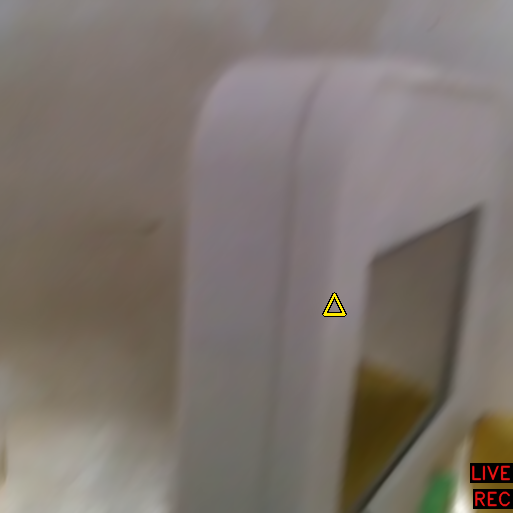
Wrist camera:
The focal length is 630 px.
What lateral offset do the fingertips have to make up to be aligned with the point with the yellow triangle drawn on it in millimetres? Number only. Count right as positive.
+9
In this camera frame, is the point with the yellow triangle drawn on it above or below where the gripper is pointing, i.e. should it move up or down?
up
